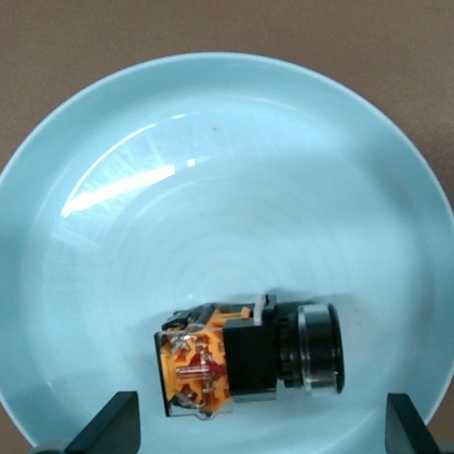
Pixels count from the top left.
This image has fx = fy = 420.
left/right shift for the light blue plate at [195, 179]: 1 inch left
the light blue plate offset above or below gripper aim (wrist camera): 4 inches up
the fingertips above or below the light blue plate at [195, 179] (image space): below
